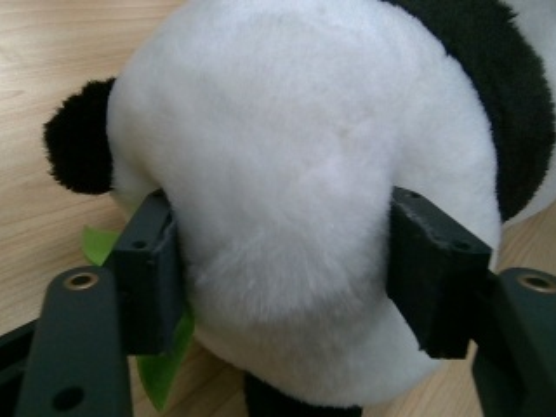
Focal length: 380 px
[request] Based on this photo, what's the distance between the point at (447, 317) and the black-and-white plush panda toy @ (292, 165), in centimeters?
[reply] The 3D distance between the point at (447, 317) and the black-and-white plush panda toy @ (292, 165) comes to 4.8 cm.
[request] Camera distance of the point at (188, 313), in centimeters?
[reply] The point at (188, 313) lies at roughly 10.4 cm from the camera.
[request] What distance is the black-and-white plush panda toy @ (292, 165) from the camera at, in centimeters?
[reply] Relative to the camera, the black-and-white plush panda toy @ (292, 165) sits at a depth of 9.6 cm.
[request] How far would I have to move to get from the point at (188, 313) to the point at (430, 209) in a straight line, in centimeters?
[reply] In the real scene, the point at (188, 313) and the point at (430, 209) are separated by 6.8 cm, point to point.
